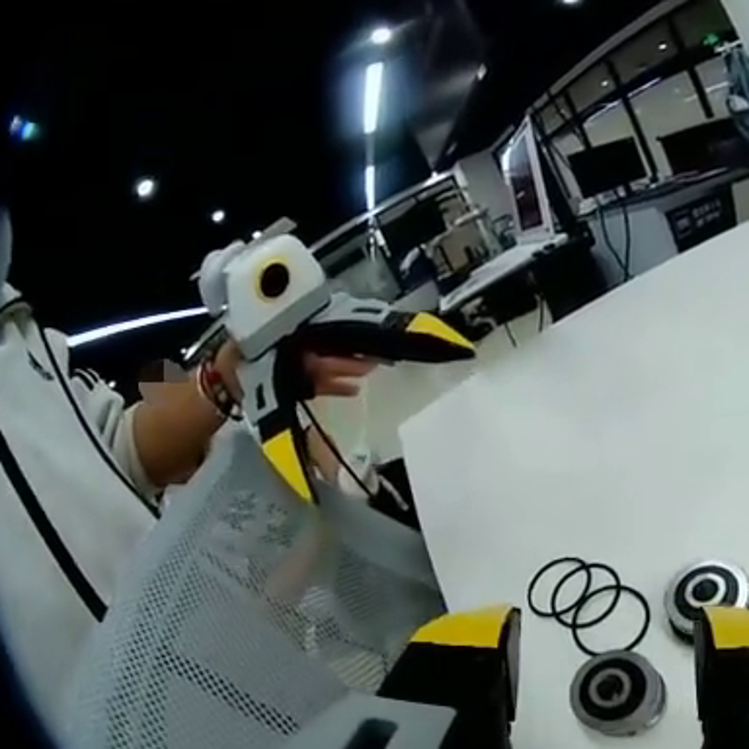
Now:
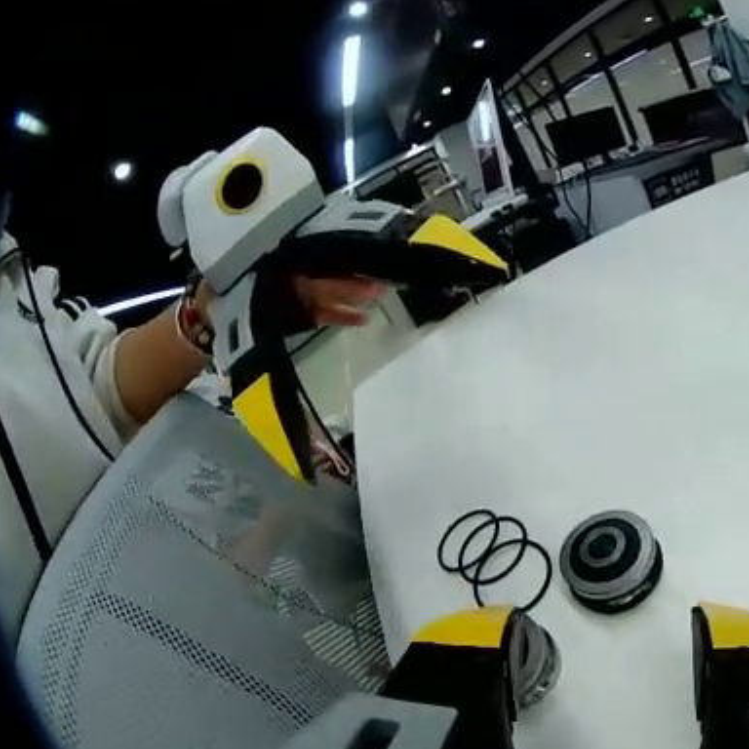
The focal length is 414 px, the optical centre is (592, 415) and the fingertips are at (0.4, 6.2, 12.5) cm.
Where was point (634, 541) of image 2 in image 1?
[733, 584]
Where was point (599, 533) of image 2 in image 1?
[701, 579]
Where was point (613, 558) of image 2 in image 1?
[717, 601]
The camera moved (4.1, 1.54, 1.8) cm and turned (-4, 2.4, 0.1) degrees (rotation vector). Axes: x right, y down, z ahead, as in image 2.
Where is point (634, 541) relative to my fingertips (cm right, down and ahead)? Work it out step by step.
Same point in image 1: (733, 584)
Lens distortion: too large to triangulate
Estimated depth ~ 16.2 cm
Right of the camera ~ 1.7 cm
Down from the camera ~ 5.1 cm
Offset = (right, down, depth) - fingertips = (1.7, 5.1, 16.2) - (0.4, 6.2, 12.5) = (1.3, -1.1, 3.7) cm
If I closed now, would that point be between the fingertips? no
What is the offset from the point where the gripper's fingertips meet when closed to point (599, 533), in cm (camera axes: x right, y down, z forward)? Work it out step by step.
Same point in image 1: (701, 579)
Lens distortion: too large to triangulate
Estimated depth ~ 17.0 cm
Right of the camera ~ 0.3 cm
Down from the camera ~ 5.0 cm
Offset = (right, down, depth) - fingertips = (0.3, 5.0, 17.0) - (0.4, 6.2, 12.5) = (-0.1, -1.2, 4.5) cm
If I closed now, would that point be between the fingertips? no
